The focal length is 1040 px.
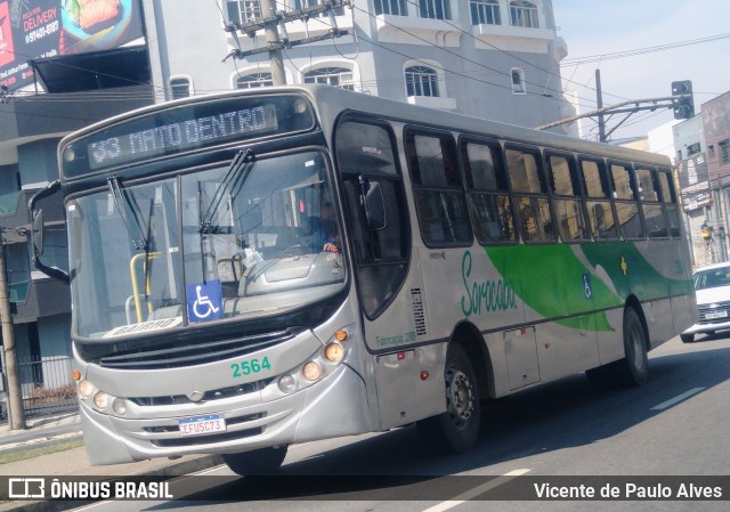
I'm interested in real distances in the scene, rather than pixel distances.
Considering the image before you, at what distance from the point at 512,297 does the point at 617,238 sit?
4.32m

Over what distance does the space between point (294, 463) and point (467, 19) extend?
36710 mm

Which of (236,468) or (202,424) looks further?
(236,468)

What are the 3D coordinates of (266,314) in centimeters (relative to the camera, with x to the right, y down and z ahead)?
(-81, 48, 858)

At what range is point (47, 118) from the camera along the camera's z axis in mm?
38312

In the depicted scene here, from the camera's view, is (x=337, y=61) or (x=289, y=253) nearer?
(x=289, y=253)

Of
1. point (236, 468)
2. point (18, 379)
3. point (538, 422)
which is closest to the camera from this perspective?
point (236, 468)

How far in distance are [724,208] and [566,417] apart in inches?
1882

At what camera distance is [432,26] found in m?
43.8

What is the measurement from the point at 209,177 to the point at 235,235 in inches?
24.4

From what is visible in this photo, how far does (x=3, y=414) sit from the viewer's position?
34.8 m

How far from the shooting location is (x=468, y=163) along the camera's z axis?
11.5 metres

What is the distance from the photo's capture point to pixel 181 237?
893cm

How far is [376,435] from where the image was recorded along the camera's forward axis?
1365 cm

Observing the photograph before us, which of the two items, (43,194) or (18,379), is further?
(18,379)

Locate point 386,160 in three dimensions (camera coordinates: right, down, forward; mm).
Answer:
(202, -915, 9930)

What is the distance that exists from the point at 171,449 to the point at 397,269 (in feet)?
8.48

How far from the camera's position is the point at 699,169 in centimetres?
6031

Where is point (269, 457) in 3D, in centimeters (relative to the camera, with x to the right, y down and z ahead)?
(-101, 213, 1098)

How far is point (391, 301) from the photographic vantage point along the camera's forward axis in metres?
9.38

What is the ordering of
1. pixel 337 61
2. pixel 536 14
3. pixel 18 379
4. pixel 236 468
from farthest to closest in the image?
pixel 536 14 → pixel 337 61 → pixel 18 379 → pixel 236 468

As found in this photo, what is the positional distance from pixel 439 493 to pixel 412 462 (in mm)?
1947

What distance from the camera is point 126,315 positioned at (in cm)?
916
